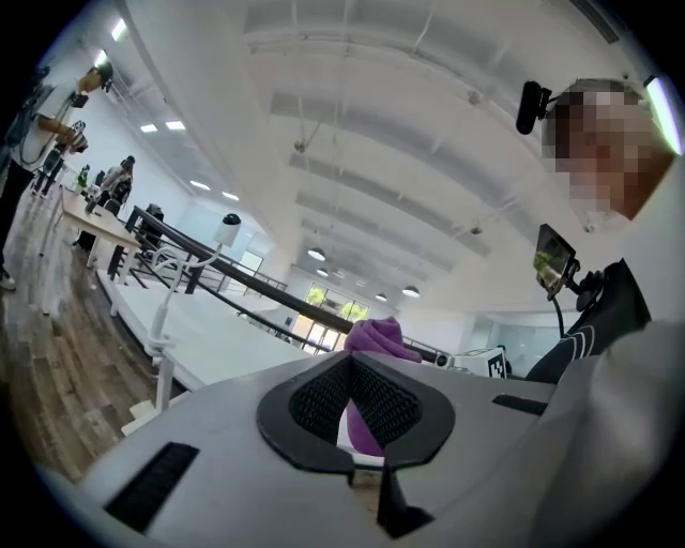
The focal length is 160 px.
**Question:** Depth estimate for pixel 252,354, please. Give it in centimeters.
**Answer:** 59.9 cm from the camera.

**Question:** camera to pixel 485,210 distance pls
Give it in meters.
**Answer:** 2.595 m.

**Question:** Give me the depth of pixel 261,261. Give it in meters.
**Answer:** Close to 5.845 m.

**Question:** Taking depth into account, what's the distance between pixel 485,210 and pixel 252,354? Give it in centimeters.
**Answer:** Close to 411.1 cm.

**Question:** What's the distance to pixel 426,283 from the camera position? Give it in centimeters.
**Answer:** The depth is 657.1 cm.

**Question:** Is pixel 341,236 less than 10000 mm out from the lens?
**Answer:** yes

